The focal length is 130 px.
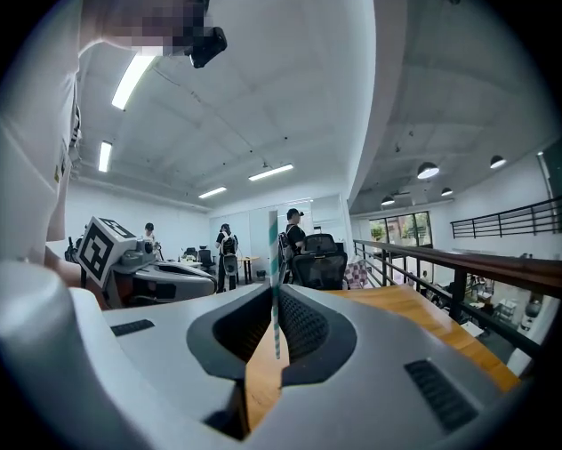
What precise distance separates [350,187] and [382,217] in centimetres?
398.9

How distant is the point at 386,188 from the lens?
5015mm

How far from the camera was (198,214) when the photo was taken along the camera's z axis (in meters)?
5.234

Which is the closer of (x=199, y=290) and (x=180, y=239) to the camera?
(x=199, y=290)

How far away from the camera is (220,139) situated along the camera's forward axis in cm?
285.4

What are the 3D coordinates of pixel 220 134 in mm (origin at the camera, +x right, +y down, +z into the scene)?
(-1450, -2181, 2714)

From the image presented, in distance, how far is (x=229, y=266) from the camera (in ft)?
10.661

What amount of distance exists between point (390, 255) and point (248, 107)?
778.4 centimetres

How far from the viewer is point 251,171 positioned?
4.358 meters

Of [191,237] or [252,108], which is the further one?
[191,237]

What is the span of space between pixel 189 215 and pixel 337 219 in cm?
562.7

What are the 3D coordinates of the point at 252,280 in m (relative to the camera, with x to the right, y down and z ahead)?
(-0.882, 1.761, 4.033)

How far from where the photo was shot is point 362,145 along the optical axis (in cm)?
135.4

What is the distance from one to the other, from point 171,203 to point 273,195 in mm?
3905

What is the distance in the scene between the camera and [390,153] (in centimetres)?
304.4

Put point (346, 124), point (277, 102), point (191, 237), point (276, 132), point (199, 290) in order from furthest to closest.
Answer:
point (191, 237) → point (276, 132) → point (277, 102) → point (346, 124) → point (199, 290)

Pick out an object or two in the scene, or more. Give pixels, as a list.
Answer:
- straw [273, 283]

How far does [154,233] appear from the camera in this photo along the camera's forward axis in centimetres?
352.2
